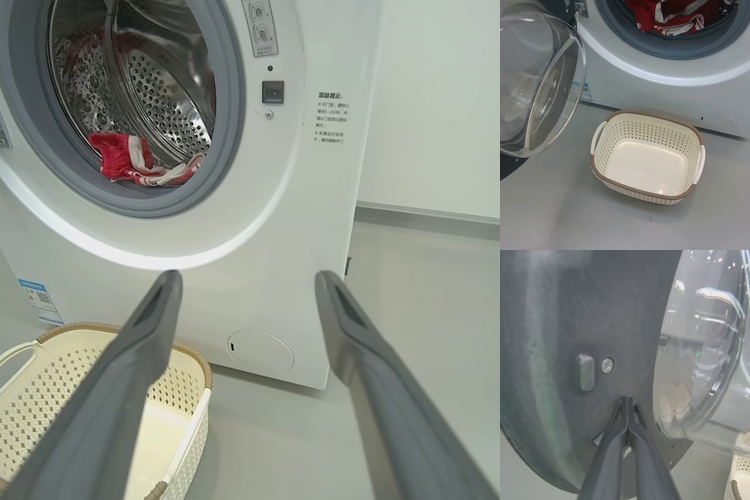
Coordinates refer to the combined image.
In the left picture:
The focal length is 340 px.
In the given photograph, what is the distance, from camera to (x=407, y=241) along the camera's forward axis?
3.050 feet

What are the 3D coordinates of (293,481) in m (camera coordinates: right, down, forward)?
(0.056, 0.304, 0.448)

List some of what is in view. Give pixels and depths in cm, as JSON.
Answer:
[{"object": "steel drum", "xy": [167, 104], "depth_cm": 70.4}]

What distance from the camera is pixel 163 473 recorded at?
44.6 centimetres

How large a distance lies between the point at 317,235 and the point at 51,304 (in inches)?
19.78

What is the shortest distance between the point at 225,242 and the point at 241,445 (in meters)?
0.29

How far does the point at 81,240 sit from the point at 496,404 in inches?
27.16

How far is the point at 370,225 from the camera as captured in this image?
3.276ft

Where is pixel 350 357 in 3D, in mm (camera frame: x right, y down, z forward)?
(22, 24, 78)

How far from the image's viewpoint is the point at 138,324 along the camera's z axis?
7.7 cm

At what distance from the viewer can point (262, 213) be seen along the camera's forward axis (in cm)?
39.3

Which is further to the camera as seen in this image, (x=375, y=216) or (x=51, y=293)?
(x=375, y=216)

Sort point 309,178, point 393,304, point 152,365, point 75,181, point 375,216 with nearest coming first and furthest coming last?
1. point 152,365
2. point 309,178
3. point 75,181
4. point 393,304
5. point 375,216

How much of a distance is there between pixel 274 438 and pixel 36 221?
1.544 ft

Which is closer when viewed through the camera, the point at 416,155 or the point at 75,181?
the point at 75,181

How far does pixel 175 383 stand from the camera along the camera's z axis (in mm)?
492

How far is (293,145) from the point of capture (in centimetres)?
34.0

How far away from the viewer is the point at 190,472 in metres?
0.40
